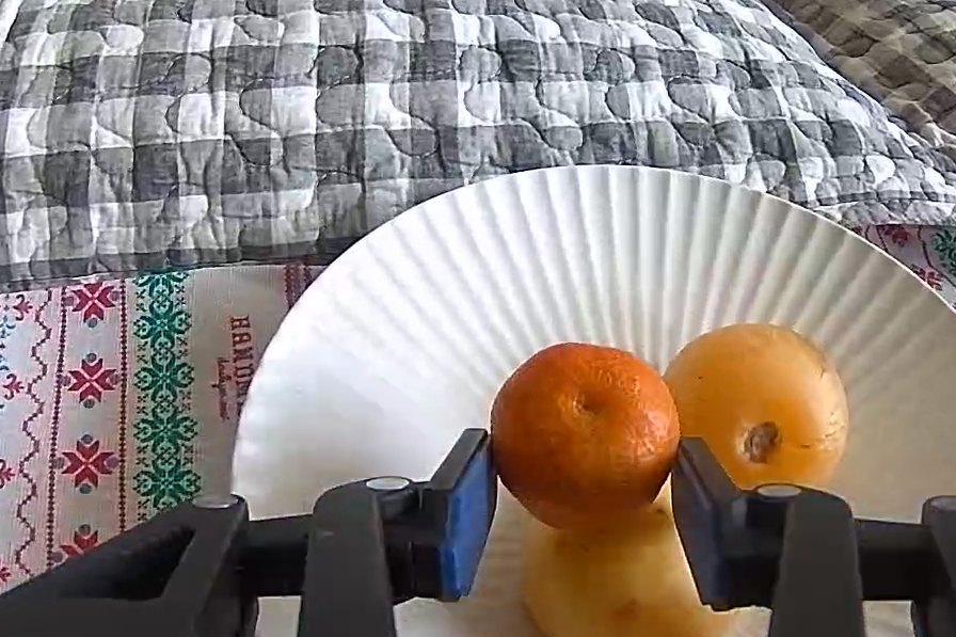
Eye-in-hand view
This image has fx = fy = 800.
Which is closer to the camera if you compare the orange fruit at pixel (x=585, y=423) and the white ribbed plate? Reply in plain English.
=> The orange fruit, it seems.
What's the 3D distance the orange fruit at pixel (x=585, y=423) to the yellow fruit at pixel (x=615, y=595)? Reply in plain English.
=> ~4.6 centimetres
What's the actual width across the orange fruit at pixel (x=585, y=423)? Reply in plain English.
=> Looks like 3.4 centimetres.
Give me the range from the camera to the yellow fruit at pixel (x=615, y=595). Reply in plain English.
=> 15.5 centimetres or so.
